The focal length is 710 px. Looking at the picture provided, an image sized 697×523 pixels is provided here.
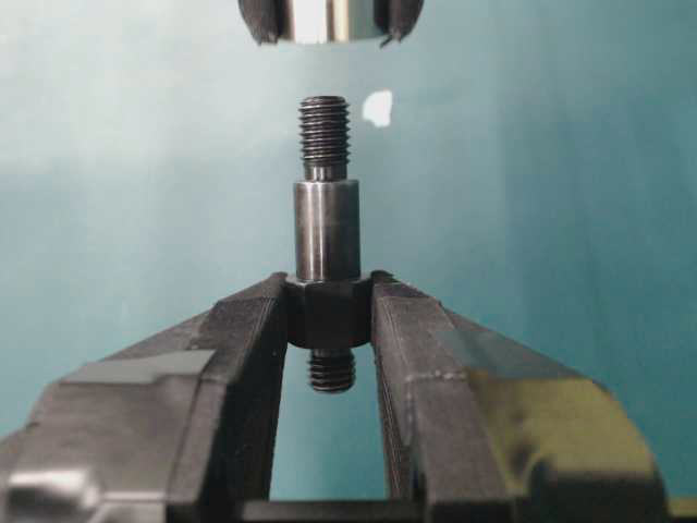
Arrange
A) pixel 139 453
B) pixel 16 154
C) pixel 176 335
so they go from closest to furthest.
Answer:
pixel 139 453, pixel 176 335, pixel 16 154

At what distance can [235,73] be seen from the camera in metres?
0.288

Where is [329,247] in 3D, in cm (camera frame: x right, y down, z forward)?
(-0.3, -0.5, 14.9)

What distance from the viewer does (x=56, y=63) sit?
29.8cm

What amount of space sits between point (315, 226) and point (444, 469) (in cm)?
8.9

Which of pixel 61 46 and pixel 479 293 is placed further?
pixel 61 46

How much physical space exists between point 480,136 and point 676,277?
0.280ft

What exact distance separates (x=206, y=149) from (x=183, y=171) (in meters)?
0.012

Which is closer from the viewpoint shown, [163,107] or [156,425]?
[156,425]

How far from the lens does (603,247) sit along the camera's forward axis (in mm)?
247

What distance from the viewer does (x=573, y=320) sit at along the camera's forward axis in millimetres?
238

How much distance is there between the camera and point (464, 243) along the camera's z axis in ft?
0.825

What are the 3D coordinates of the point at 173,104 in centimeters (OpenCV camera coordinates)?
(-6.9, -6.8, 28.6)

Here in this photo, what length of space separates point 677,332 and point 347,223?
142 millimetres

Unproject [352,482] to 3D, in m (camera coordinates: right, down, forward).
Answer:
(0.003, 0.067, 0.225)

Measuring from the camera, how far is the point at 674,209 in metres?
0.250

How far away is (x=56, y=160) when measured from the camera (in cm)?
28.0

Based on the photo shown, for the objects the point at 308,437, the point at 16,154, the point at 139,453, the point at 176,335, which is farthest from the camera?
the point at 16,154

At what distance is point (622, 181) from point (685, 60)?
2.27 inches

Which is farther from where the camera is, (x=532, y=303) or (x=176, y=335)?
(x=532, y=303)

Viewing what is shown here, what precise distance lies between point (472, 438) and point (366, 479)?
0.163 meters

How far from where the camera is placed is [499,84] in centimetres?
27.3

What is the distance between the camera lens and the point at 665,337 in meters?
0.234
